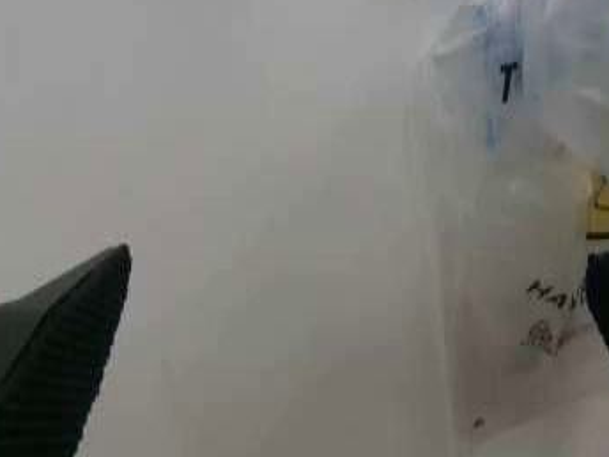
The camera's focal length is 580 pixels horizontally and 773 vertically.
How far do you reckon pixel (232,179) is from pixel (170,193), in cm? about 5.1cm
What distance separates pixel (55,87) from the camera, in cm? about 44.0cm
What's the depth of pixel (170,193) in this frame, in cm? about 47.0cm
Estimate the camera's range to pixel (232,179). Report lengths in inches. about 18.9in
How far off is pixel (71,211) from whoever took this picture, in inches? about 17.9in
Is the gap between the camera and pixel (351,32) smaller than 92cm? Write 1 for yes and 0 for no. 1
